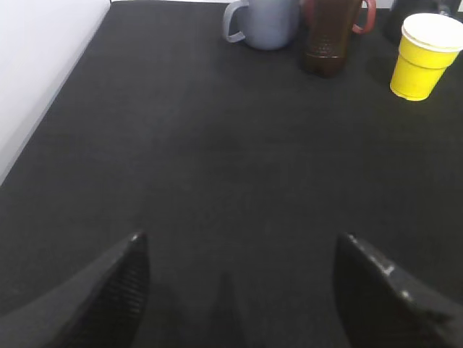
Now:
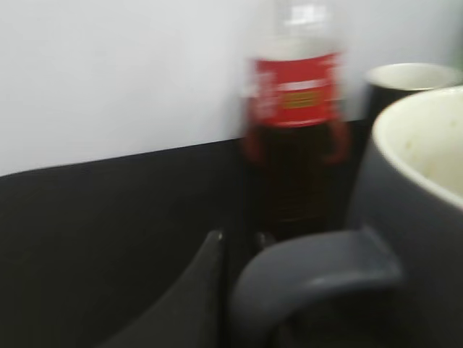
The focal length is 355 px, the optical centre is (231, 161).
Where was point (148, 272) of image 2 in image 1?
[229, 72]
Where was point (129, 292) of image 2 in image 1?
[218, 79]
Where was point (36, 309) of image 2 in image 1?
[167, 76]
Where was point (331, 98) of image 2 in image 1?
out of view
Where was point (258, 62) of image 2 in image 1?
out of view
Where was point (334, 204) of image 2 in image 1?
[350, 59]
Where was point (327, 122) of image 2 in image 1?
out of view
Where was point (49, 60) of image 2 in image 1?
out of view
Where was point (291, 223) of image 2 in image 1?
[319, 59]
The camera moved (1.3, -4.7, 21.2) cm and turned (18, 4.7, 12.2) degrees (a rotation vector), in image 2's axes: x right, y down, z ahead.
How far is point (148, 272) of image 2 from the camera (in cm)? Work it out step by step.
Match in image 1: (229, 72)
Lens distortion: small
Without the rotation = (229, 72) rotated by (-18, -4.7, -12.2) degrees = (194, 190)
Shift in y = 190 - 272 = -82 px
Pixels from centre = 190 - 161 = 29 px
Depth = (focal length * move down - pixels from centre * move ahead) / shift = (355 * (-4.7) - 29 * 21.2) / (-82) = (-1668.5 - 614.8) / (-82) = -2283.3 / (-82) = 27.8 cm
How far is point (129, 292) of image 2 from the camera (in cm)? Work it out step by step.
Match in image 1: (218, 79)
Lens distortion: small
Without the rotation = (218, 79) rotated by (-18, -4.7, -12.2) degrees = (184, 199)
Shift in y = 199 - 292 = -93 px
Pixels from centre = 199 - 161 = 38 px
Depth = (focal length * move down - pixels from centre * move ahead) / shift = (355 * (-4.7) - 38 * 21.2) / (-93) = (-1668.5 - 805.6) / (-93) = -2474.1 / (-93) = 26.6 cm
